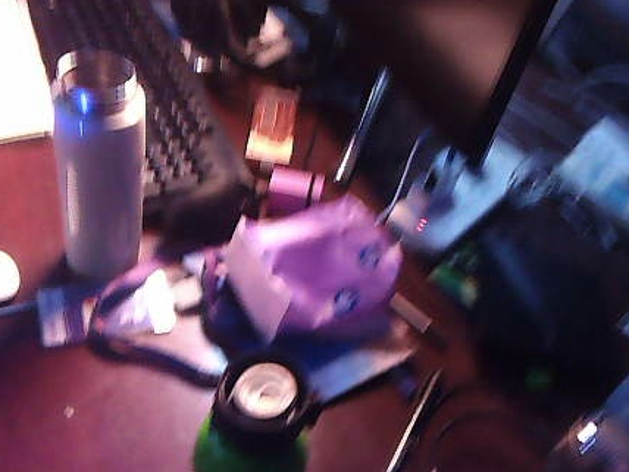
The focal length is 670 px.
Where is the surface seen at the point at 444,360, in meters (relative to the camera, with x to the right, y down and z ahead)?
(0.122, 0.117, 0.620)

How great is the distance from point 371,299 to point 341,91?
1.286ft

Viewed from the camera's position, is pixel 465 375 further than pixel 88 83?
Yes

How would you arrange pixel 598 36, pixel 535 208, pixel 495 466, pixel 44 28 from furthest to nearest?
pixel 598 36
pixel 44 28
pixel 535 208
pixel 495 466

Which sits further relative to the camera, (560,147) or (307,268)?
(560,147)

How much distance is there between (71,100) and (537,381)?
464 millimetres

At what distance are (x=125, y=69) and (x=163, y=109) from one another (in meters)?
0.251

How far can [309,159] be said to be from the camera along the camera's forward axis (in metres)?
0.794

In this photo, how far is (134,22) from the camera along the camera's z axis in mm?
868

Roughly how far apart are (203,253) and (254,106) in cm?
25.8

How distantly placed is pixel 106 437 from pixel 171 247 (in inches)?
7.88

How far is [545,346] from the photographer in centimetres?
61.3

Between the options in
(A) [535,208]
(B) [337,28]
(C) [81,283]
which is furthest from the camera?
(B) [337,28]

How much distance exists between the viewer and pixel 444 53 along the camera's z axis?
2.079ft

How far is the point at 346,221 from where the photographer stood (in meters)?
0.599

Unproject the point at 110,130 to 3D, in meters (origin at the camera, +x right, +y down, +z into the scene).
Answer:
(-0.149, -0.077, 0.501)

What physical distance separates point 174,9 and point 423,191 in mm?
409

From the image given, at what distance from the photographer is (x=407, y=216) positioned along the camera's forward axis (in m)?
0.720

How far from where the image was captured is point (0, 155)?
705 millimetres

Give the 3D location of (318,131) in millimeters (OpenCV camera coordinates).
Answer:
(5, -130, 839)

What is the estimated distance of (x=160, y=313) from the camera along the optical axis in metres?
0.593

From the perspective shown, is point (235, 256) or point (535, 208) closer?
point (235, 256)

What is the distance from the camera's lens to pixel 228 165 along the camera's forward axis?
0.701 metres
